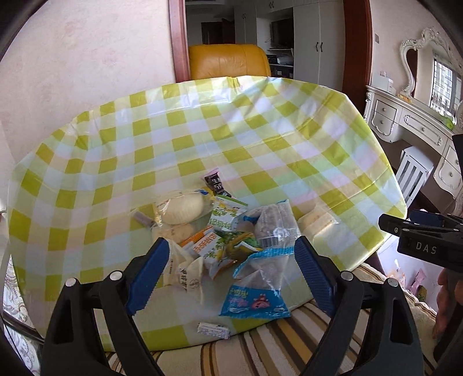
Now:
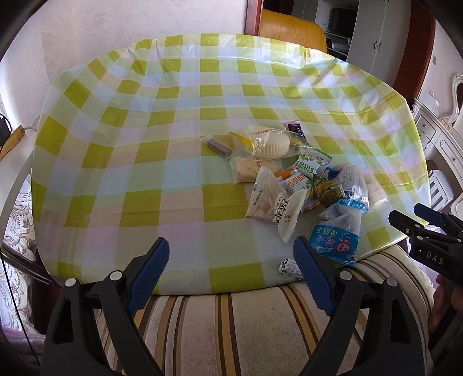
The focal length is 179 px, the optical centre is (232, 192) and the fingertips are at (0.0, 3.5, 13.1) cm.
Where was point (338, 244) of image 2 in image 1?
[252, 303]
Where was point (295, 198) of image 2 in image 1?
[194, 267]
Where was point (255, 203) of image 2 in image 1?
[170, 272]
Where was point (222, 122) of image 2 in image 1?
[149, 189]
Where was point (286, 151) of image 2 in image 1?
[199, 211]
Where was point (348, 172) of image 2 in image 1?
[268, 216]
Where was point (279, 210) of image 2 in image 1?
[182, 280]
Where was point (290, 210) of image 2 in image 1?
[194, 278]
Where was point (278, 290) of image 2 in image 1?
[197, 351]
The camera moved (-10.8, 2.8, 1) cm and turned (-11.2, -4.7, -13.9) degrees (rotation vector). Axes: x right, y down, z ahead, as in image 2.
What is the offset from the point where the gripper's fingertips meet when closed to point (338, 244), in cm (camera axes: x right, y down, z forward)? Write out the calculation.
Same point in image 1: (252, 303)
Lens distortion: too large to triangulate
Estimated depth ≈ 16.7 cm
Right of the camera ≈ 11.8 cm
Down from the camera ≈ 5.8 cm
From the fingertips = (right, down, depth) − fingertips = (11.8, 5.8, 16.7) − (0.0, 3.5, 13.1) = (11.8, 2.3, 3.6) cm
Would the fingertips close on that exact spot? no
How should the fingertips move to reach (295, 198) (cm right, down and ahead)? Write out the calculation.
Same point in image 1: (194, 267)
Lens distortion: too large to triangulate
Estimated depth ≈ 18.0 cm
Right of the camera ≈ 6.7 cm
Down from the camera ≈ 0.6 cm
From the fingertips = (right, down, depth) − fingertips = (6.7, 0.6, 18.0) − (0.0, 3.5, 13.1) = (6.7, -2.9, 4.9) cm
Would the fingertips close on that exact spot? no
